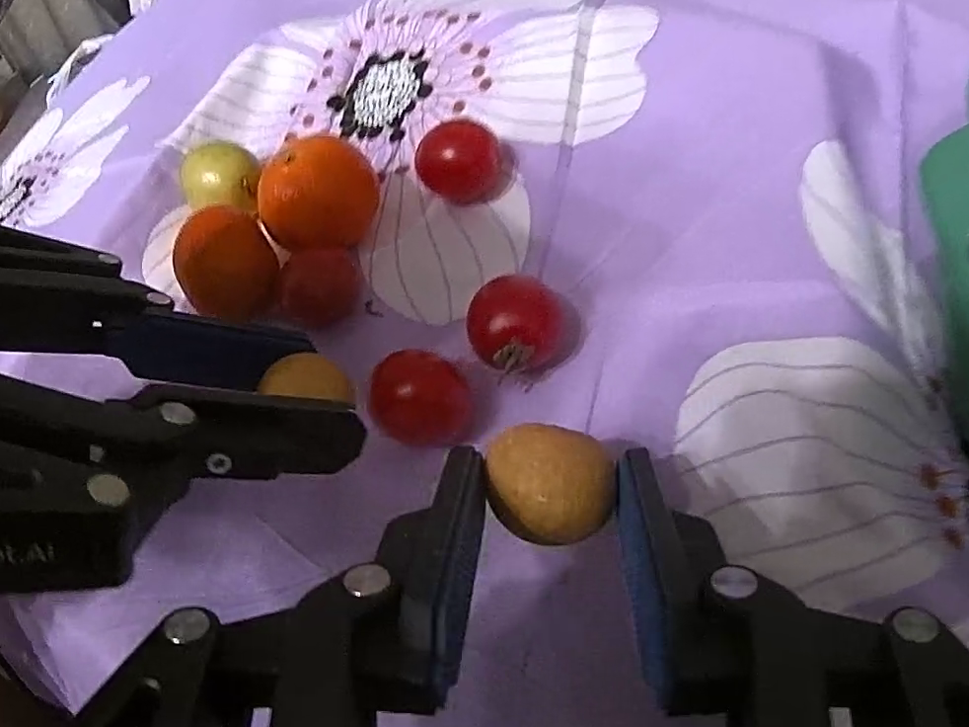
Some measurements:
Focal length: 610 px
If objects in the photo were listed from top to bottom, which of the small orange fruit at 319,192 or the small red tomato at 417,397 would come earlier?
Options: the small red tomato | the small orange fruit
the small orange fruit

If you kept only the pixel columns with index below width / 2, would the small orange fruit at 319,192 still be visible?
Options: yes | no
yes

